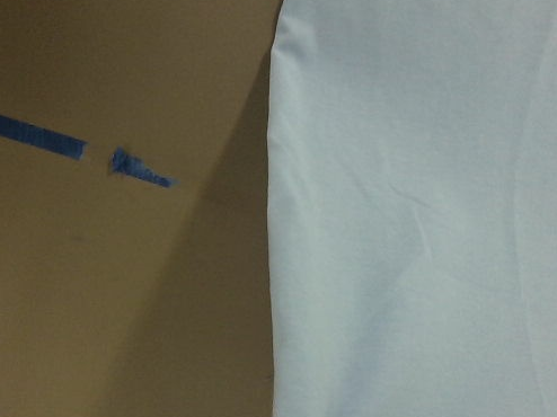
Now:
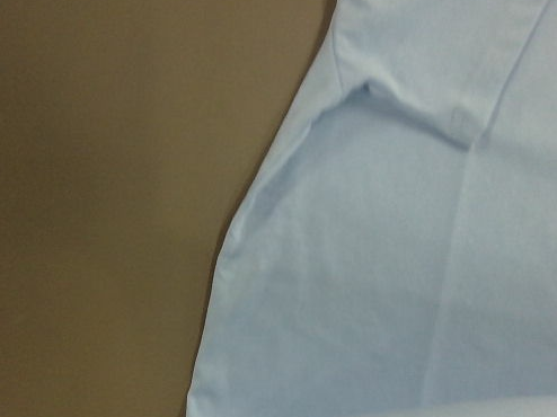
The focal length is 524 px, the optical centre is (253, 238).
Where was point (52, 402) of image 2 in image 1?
[113, 82]
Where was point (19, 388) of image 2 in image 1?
[77, 63]
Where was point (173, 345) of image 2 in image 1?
[249, 22]
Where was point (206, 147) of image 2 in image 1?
out of view
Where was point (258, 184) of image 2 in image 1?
out of view
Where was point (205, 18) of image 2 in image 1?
out of view
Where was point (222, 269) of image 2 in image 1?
out of view
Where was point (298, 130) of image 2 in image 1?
out of view
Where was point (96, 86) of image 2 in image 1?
out of view
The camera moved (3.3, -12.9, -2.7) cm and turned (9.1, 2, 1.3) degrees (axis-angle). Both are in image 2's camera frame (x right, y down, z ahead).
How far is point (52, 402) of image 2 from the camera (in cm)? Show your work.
Same point in image 1: (113, 82)
Lens distortion: small
Corrected for the turn = (113, 82) rotated by (-9.1, -2, -1.3) degrees = (96, 171)
Shift in y = 171 - 402 = -231 px
Pixels from centre = 171 - 238 = -67 px
Depth = (focal length * move down - pixels from centre * move ahead) / shift = (524 * (-12.9) - (-67) * (-2.7)) / (-231) = (-6759.6 - 180.9) / (-231) = -6940.5 / (-231) = 30.0 cm
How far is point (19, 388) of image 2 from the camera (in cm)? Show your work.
Same point in image 1: (77, 63)
Lens distortion: small
Corrected for the turn = (77, 63) rotated by (-9.1, -2, -1.3) degrees = (61, 154)
Shift in y = 154 - 388 = -234 px
Pixels from centre = 154 - 238 = -84 px
Depth = (focal length * move down - pixels from centre * move ahead) / shift = (524 * (-12.9) - (-84) * (-2.7)) / (-234) = (-6759.6 - 226.8) / (-234) = -6986.4 / (-234) = 29.9 cm
